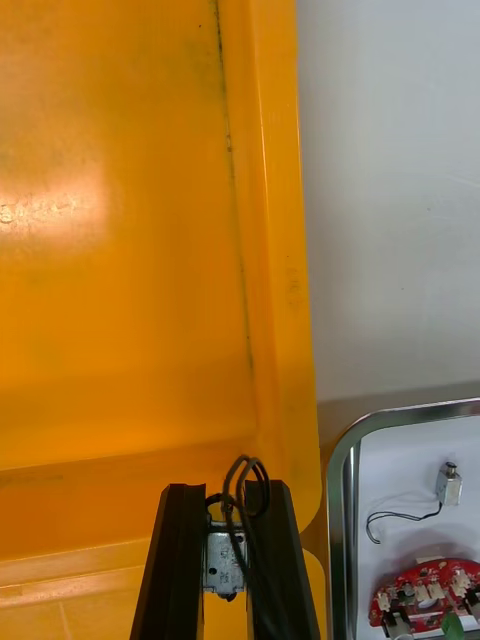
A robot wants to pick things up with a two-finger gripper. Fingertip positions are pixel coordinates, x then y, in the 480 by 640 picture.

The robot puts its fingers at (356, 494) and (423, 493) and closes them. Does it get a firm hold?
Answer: No

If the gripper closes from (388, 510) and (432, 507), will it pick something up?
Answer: No

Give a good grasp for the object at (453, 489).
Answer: [[423, 481], [467, 479]]

